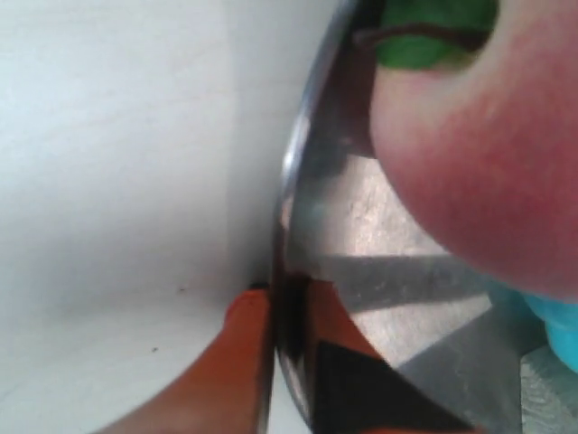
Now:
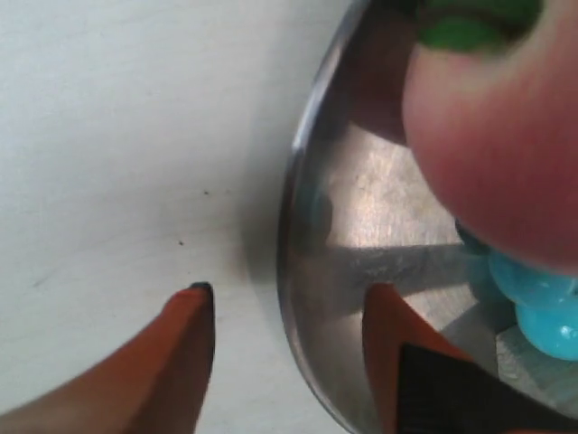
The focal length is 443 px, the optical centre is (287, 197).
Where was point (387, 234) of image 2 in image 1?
moved
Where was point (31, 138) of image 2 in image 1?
out of view
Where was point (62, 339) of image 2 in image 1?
out of view
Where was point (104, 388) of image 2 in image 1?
on the gripper
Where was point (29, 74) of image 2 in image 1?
out of view
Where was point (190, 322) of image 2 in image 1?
on the gripper
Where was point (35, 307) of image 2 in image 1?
out of view
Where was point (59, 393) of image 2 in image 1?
on the gripper
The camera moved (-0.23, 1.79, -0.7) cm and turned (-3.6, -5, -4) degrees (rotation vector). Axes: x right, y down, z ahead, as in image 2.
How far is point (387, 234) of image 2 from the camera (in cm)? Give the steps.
Same point in image 1: it moved, so can't triangulate
Estimated depth ~ 13.7 cm
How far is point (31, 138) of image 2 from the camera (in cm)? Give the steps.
Same point in image 1: out of view, so can't triangulate
Estimated depth ~ 10.8 cm
